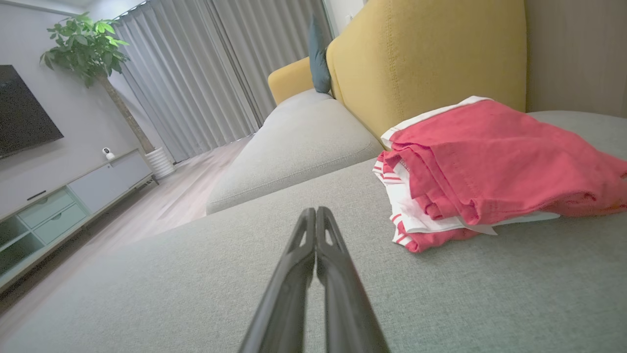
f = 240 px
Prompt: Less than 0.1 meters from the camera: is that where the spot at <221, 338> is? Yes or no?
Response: no

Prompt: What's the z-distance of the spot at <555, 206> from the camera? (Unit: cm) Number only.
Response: 18.7

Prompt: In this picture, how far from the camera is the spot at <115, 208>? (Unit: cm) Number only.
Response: 267.6

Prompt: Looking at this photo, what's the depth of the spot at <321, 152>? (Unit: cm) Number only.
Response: 67.9

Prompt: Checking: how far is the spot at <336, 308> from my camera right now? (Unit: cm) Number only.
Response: 6.3

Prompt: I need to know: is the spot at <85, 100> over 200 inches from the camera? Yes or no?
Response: no

